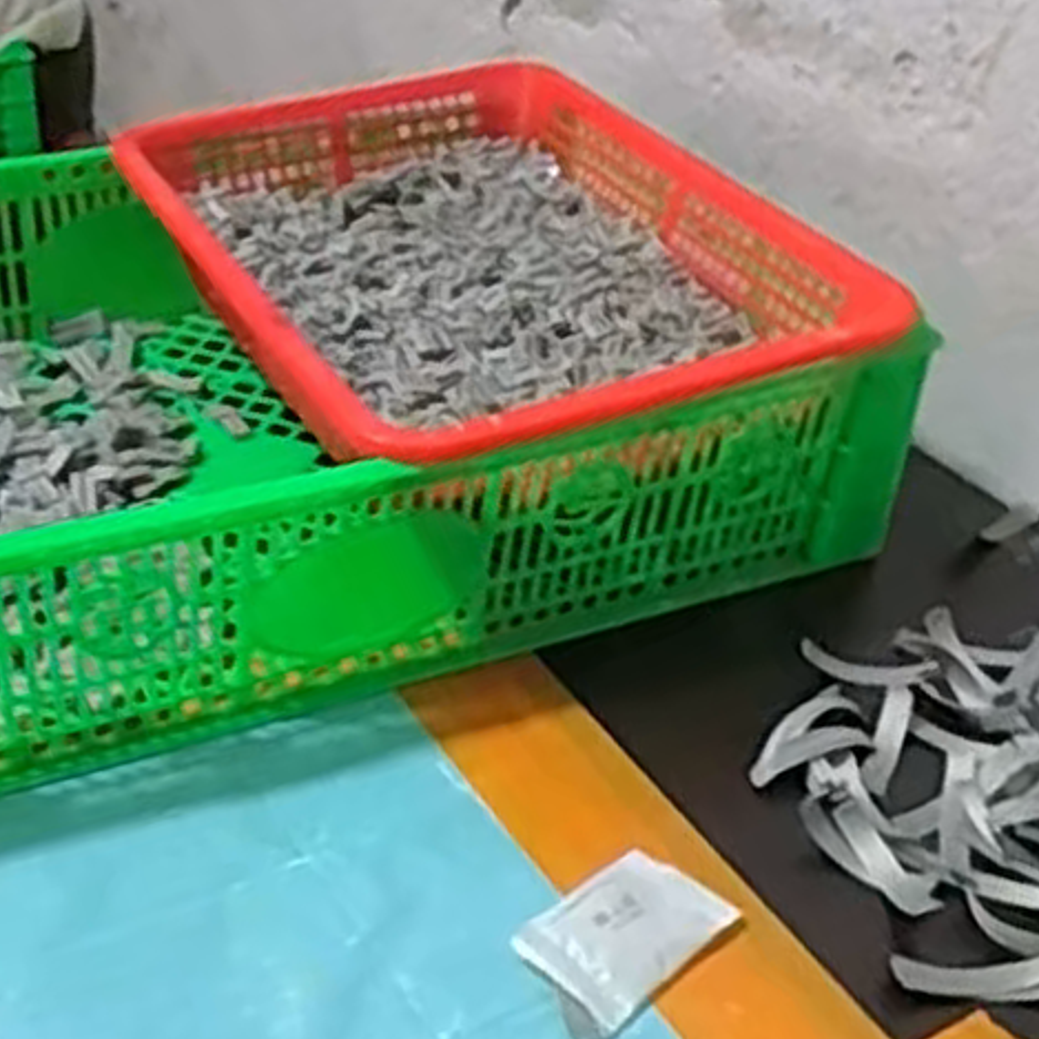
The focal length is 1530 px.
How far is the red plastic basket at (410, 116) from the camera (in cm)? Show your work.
Opposite edges: (115, 141), (919, 321)
True span ≈ 35.0 cm
Span in the image = √((919 - 115)² + (321 - 141)²) = 824 px
Depth = focal length · true span / span in the image = 1530 · 35.0 / 824 = 65.0 cm
